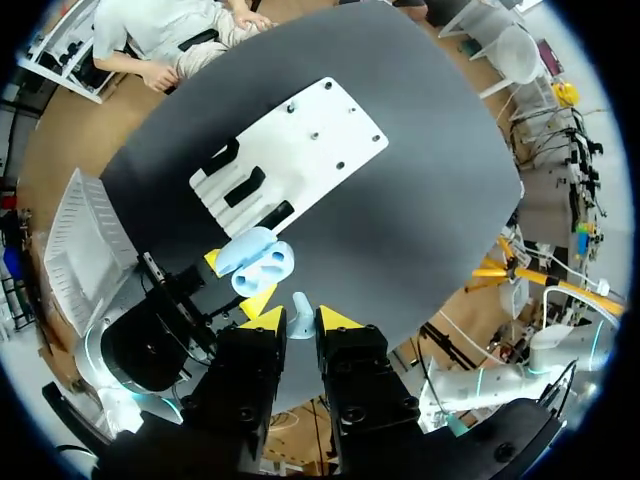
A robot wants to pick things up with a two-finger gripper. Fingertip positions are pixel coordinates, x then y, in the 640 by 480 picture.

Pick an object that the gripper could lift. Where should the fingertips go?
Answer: [[215, 150], [232, 169]]

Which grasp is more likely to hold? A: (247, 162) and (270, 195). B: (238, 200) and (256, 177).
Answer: A

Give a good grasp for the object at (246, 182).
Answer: [[238, 178], [256, 200]]

